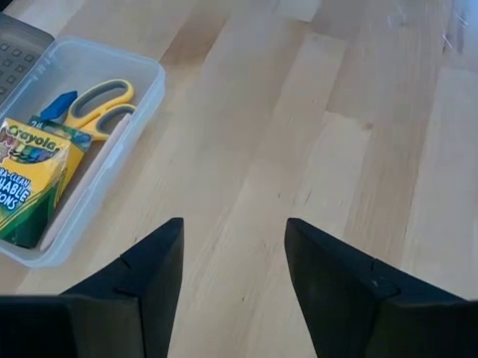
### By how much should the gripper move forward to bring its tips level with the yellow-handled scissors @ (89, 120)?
23.1cm

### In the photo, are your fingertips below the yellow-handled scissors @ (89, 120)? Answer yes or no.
yes

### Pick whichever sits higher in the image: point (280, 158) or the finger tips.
point (280, 158)

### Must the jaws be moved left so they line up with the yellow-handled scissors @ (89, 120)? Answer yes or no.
yes

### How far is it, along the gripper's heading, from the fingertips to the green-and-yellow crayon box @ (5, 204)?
14.9cm

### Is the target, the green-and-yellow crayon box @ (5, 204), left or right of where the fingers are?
left

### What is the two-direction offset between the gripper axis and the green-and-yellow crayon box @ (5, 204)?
left 17.7cm, down 5.4cm

